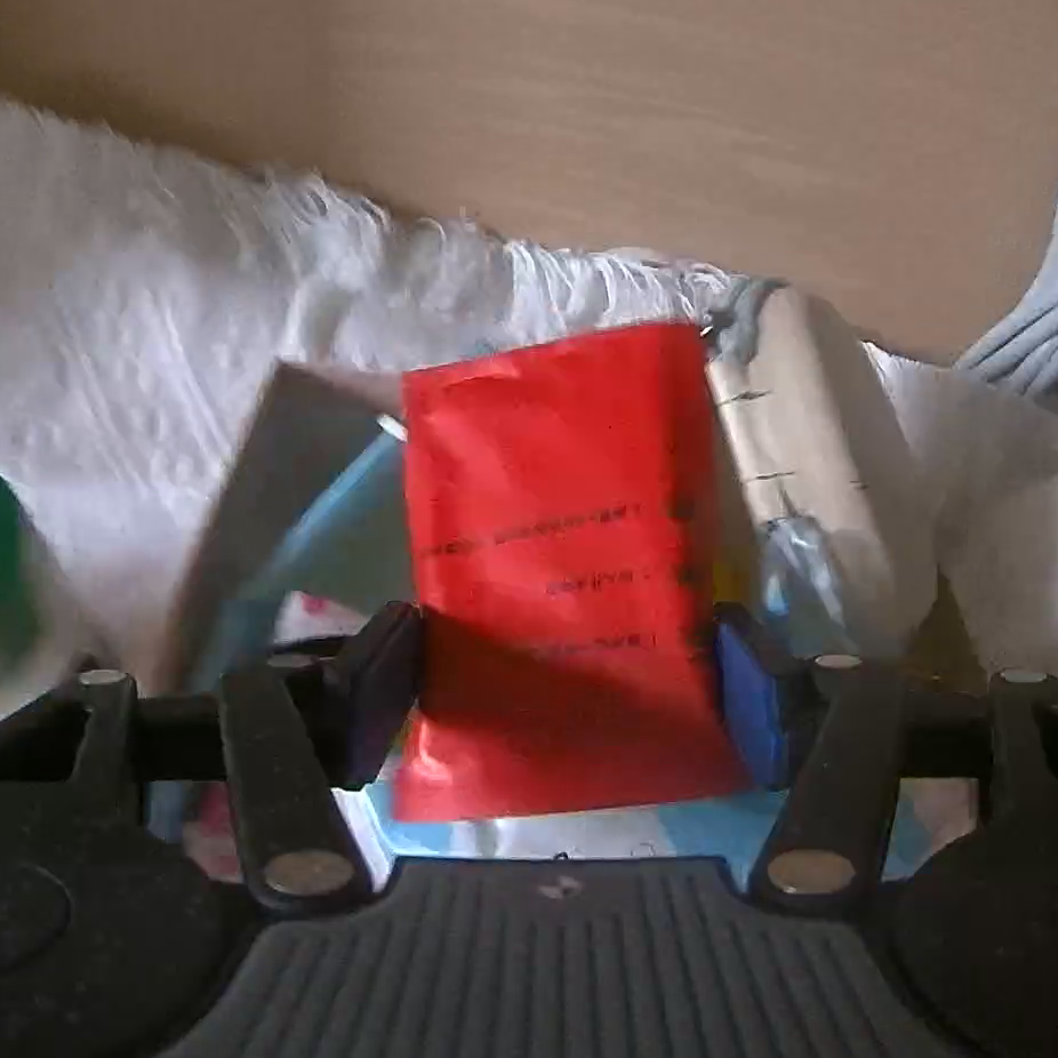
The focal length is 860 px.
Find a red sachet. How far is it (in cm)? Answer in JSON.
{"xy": [532, 564], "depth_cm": 12.3}
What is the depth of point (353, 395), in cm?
22.2
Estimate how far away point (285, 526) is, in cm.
19.9
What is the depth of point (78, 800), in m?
0.058
